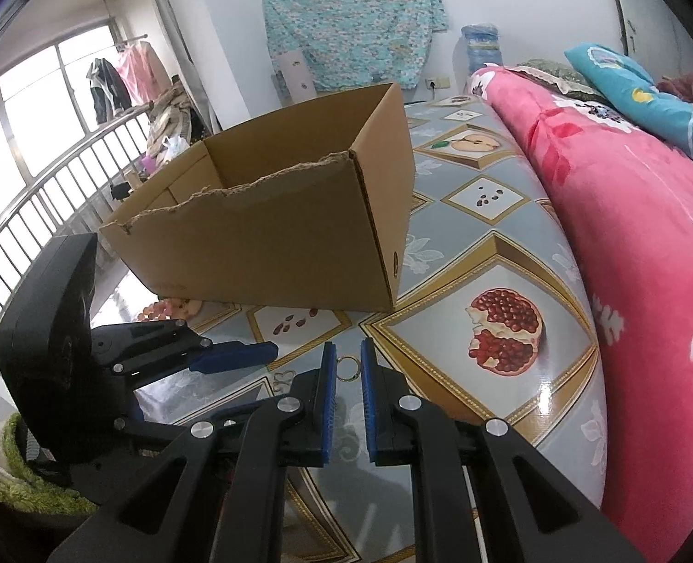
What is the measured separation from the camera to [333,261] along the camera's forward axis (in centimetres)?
15.9

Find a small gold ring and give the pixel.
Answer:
[348,368]

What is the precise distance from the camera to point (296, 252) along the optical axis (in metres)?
0.16

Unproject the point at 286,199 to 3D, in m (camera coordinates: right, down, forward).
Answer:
(-0.029, -0.040, 0.131)

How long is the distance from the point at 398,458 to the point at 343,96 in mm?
321

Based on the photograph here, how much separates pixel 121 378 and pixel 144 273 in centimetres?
17.4

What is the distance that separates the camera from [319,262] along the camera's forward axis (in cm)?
16.2

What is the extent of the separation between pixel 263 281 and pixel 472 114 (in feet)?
1.50

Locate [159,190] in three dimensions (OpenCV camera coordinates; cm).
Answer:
(-23.1, -11.3, 28.2)

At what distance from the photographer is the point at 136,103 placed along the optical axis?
1573 mm

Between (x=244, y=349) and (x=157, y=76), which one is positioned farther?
(x=157, y=76)

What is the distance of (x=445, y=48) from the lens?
1352mm

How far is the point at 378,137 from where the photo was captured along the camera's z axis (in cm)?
14.2

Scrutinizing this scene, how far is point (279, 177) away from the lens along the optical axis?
0.401 feet

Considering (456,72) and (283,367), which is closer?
(283,367)

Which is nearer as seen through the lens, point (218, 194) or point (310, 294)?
point (218, 194)

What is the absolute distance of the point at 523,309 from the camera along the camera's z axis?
15.1 cm

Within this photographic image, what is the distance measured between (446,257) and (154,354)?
21.0cm
